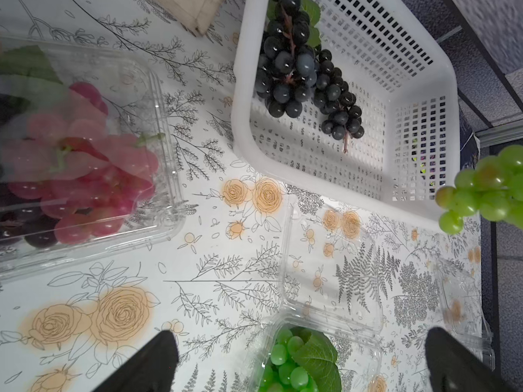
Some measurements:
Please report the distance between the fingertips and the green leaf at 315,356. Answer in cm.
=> 20.6 centimetres.
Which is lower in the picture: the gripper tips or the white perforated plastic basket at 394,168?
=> The gripper tips.
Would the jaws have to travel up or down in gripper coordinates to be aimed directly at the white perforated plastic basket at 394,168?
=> Down.
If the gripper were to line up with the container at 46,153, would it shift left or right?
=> Left.
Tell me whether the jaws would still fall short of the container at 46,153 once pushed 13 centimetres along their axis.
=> No.
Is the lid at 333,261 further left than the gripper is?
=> No.
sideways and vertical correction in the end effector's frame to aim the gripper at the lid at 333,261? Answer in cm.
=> Right: 5.0 centimetres / down: 15.3 centimetres.
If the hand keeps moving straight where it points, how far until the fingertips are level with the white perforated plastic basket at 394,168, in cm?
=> 34.6 centimetres.
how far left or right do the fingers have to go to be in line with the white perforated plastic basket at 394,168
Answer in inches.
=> Right: 6.5 inches.
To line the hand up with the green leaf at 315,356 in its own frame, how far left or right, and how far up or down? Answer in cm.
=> Right: 1.9 centimetres / down: 17.6 centimetres.
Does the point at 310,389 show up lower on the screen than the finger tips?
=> Yes.
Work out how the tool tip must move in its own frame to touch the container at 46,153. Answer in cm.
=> Left: 14.2 centimetres / up: 4.2 centimetres / forward: 7.7 centimetres.
